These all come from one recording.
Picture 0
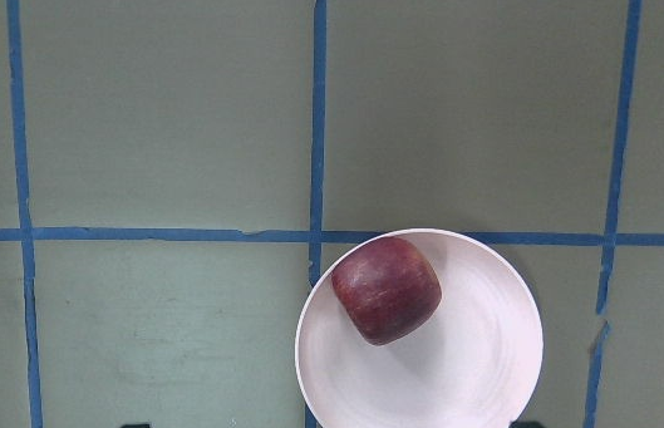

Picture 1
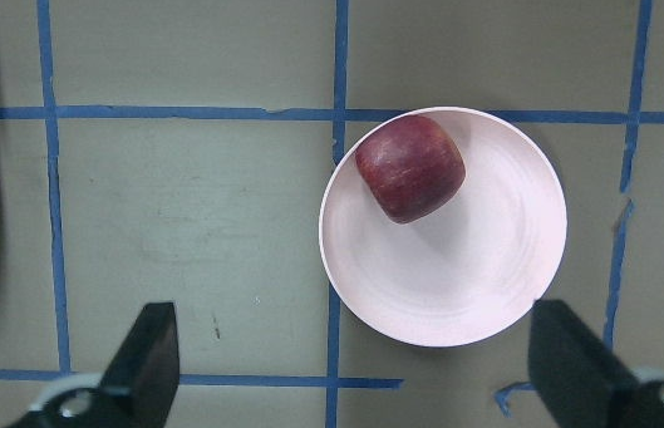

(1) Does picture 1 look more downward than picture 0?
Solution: yes
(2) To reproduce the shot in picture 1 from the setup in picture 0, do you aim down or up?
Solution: down
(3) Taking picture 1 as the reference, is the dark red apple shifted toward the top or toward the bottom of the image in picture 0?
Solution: toward the bottom
